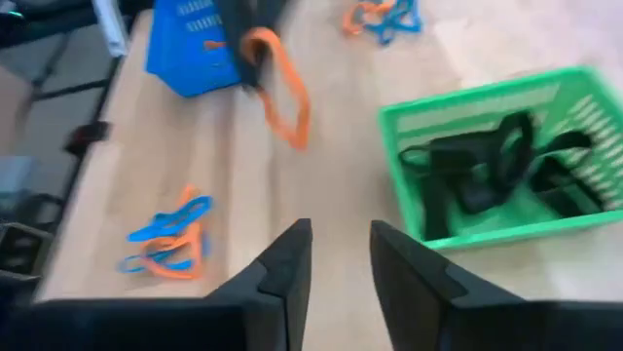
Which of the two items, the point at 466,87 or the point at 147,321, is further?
the point at 466,87

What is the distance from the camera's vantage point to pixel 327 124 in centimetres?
31.5

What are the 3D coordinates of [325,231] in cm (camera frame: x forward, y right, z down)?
(25.8, 1.0, 4.4)

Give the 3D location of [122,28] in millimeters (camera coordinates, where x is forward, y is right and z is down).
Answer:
(475, -292, -226)

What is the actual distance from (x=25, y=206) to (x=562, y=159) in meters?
0.465

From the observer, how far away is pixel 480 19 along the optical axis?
346 millimetres

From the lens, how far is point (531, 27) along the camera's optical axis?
324 mm

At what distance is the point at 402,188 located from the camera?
7.99 inches

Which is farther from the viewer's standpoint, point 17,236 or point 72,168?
point 72,168

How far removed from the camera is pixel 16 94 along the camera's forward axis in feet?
6.223

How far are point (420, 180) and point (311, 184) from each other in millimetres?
94

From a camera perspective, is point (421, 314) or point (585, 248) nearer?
point (421, 314)

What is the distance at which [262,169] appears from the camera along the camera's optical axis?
0.997 ft

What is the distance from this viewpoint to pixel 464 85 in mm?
305

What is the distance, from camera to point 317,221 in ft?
0.867

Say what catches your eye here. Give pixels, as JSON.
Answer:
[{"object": "band", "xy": [280, 93]}]

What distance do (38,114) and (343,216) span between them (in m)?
2.319

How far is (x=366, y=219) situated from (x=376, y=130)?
9.1 centimetres
